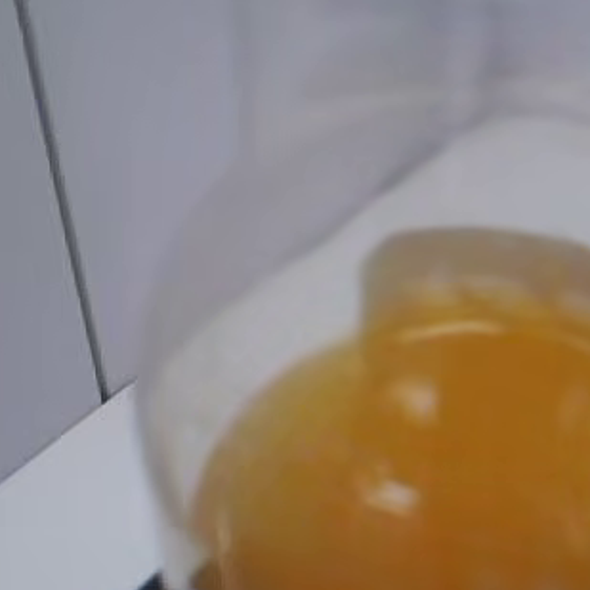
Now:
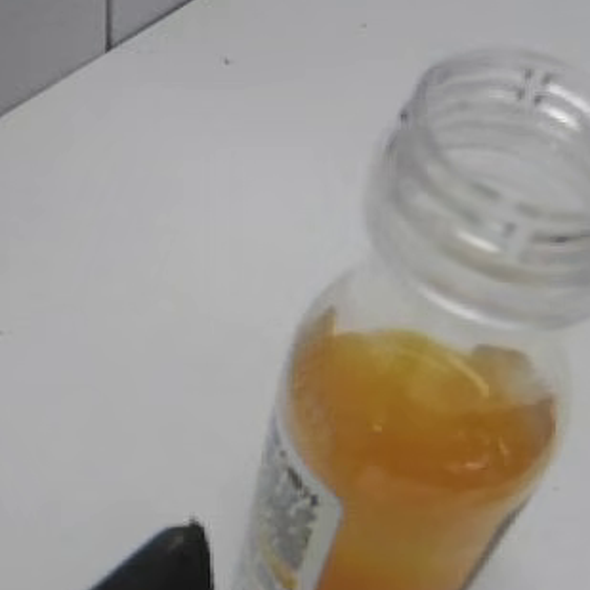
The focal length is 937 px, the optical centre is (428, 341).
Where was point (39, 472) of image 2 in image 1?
out of view
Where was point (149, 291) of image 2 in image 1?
out of view
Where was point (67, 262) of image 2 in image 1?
out of view
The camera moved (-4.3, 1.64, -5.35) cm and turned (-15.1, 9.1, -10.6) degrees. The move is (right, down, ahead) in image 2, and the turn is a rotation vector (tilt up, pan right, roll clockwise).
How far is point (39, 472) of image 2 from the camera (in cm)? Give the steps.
In image 1: out of view, so can't triangulate
Depth by eye ≈ 26.7 cm
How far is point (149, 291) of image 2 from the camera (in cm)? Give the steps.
In image 1: out of view, so can't triangulate
Depth by eye ≈ 31.8 cm
